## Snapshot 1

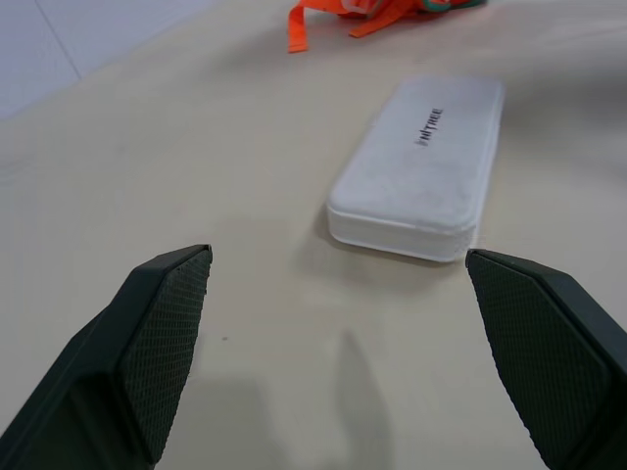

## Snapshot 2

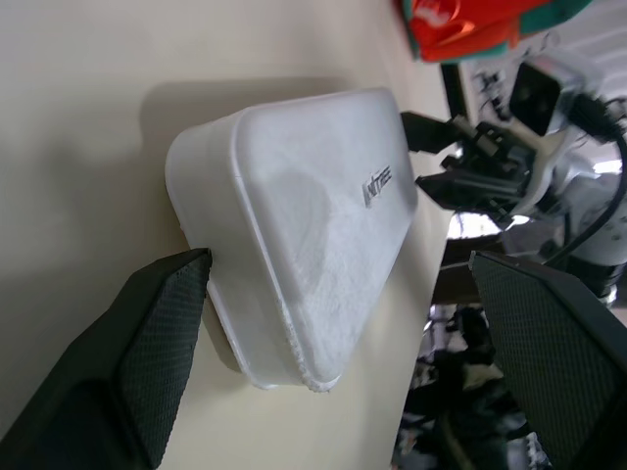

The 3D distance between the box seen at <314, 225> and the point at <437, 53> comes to 43.6 cm.
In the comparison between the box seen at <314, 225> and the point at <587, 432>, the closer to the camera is the point at <587, 432>.
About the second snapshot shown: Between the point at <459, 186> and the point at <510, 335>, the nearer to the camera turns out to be the point at <510, 335>.
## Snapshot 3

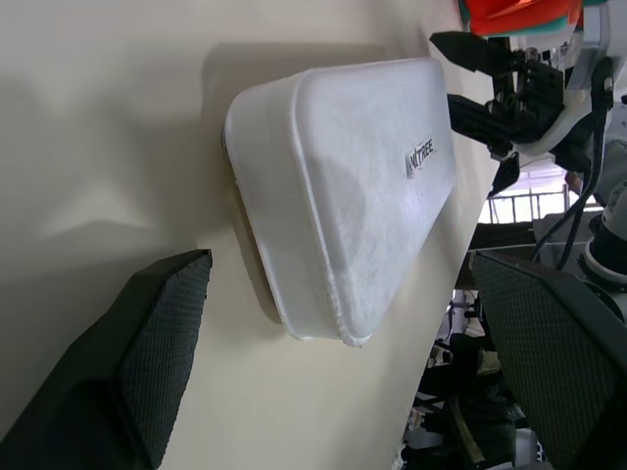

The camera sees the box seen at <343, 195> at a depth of 10.2 cm.
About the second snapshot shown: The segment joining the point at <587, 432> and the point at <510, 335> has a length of 2.5 cm.
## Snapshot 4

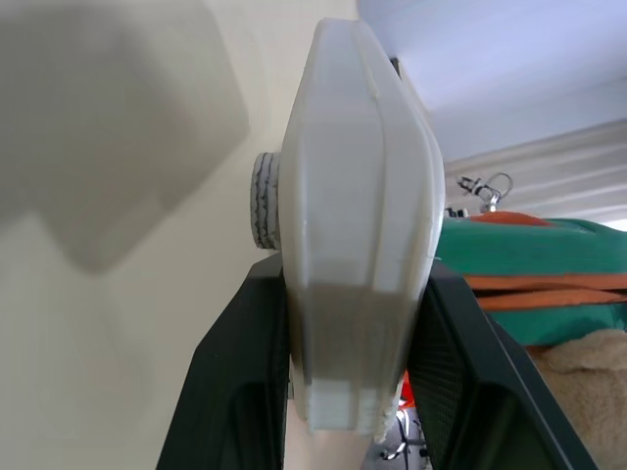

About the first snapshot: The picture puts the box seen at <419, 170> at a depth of 20.7 cm.
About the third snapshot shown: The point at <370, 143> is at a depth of 12.1 cm.
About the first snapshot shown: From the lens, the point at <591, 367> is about 6.0 cm away.
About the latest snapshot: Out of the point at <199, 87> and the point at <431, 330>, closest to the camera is the point at <431, 330>.
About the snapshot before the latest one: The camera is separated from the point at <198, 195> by 10.2 cm.
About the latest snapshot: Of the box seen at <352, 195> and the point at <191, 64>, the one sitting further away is the point at <191, 64>.
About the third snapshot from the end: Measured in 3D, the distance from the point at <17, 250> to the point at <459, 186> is 21.5 cm.
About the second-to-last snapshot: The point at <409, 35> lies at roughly 25.6 cm from the camera.
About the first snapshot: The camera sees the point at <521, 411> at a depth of 7.9 cm.
